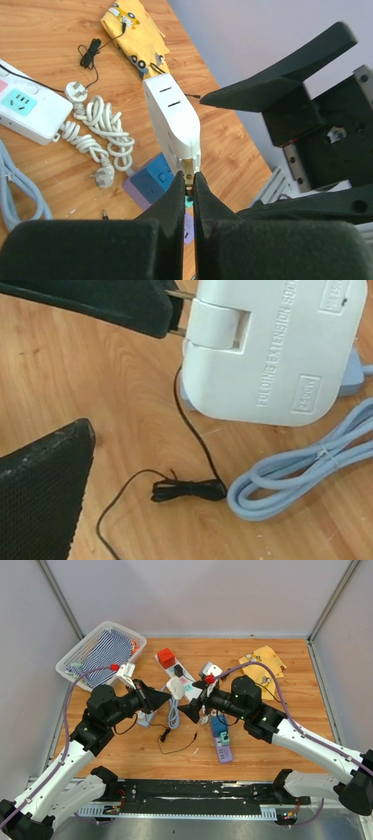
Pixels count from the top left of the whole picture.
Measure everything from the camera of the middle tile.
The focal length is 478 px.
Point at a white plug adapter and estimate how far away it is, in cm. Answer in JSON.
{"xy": [278, 326], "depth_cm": 15.6}
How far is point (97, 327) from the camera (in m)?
0.518
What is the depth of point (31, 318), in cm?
52.6
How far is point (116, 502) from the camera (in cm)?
41.6
